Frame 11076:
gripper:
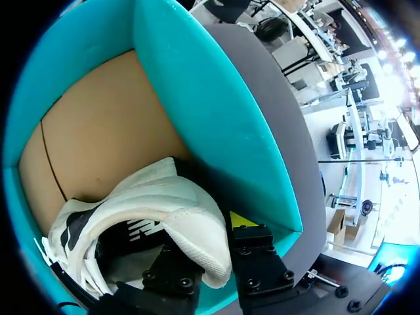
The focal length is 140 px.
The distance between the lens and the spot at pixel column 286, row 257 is 30 cm.
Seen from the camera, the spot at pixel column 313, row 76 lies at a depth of 119 cm.
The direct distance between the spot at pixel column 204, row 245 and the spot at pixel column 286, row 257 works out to 39 cm.
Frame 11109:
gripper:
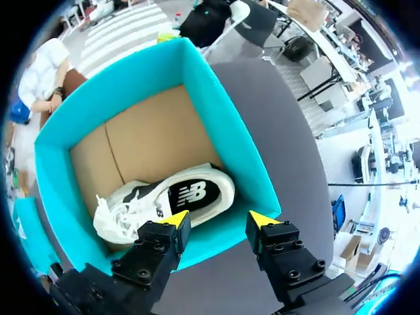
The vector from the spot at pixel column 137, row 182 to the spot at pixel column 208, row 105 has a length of 19 cm.
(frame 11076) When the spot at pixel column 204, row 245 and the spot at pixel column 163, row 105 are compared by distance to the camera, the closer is the spot at pixel column 204, row 245.
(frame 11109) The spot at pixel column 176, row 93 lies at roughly 27 cm from the camera.
